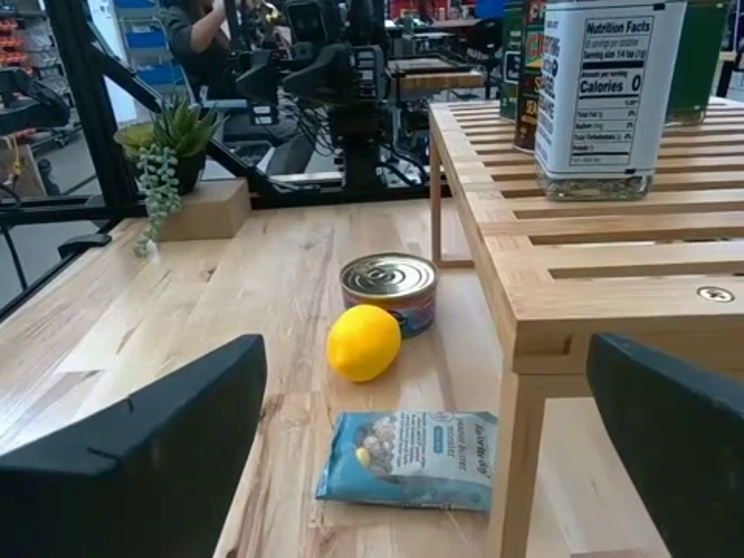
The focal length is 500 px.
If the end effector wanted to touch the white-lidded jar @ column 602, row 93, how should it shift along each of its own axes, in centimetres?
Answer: 7 cm to the right, 6 cm up, 11 cm forward
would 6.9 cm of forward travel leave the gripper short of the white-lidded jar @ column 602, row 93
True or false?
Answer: true
